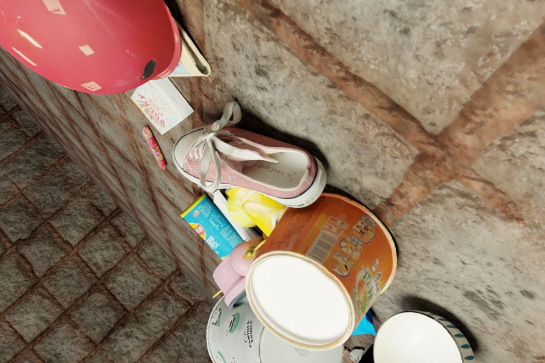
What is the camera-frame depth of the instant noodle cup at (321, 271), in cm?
50.8
